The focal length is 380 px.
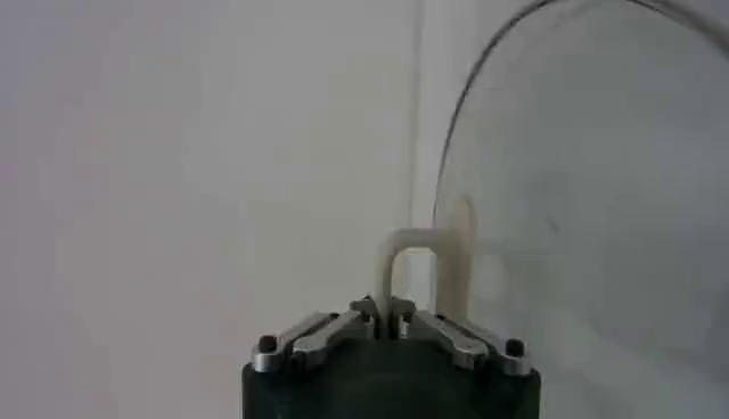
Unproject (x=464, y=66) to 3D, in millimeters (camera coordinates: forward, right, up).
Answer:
(346, 94, 133)

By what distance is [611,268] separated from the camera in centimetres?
18.1

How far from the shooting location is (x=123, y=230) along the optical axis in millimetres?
465

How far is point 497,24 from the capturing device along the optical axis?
28.7cm

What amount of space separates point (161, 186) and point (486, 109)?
0.385 metres

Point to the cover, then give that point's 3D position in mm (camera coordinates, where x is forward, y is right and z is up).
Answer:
(592, 194), at (191, 118, 8)

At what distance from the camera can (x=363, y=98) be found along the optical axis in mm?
464

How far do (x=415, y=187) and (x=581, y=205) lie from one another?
295 mm

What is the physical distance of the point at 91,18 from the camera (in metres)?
0.414

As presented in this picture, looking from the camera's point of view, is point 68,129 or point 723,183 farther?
point 68,129

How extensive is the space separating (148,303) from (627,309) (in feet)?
1.683

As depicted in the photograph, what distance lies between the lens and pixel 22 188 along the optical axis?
44.3 cm

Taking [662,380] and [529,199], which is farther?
[529,199]

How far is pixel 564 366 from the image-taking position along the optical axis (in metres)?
0.214

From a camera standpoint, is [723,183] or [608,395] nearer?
[723,183]

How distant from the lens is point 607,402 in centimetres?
18.4

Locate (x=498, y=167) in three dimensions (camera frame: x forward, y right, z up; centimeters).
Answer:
(28.7, 10.4, 3.2)

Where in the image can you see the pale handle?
[453, 269]

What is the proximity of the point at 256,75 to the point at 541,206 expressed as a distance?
357 mm
